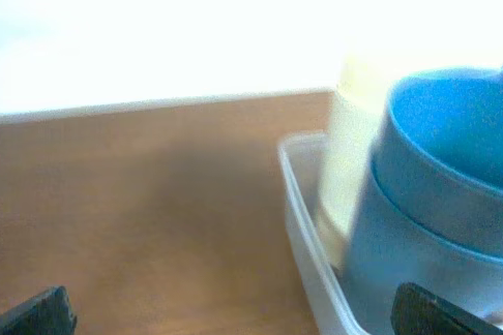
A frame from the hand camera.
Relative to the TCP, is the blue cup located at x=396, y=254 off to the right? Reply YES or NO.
YES.
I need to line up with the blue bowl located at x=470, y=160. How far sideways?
Around 12.9 centimetres right.
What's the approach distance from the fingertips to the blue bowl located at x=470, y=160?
9.9 centimetres forward.
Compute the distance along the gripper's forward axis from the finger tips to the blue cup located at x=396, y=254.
Still 5.3 centimetres.
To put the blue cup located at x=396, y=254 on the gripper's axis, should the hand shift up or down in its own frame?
The gripper should go down.
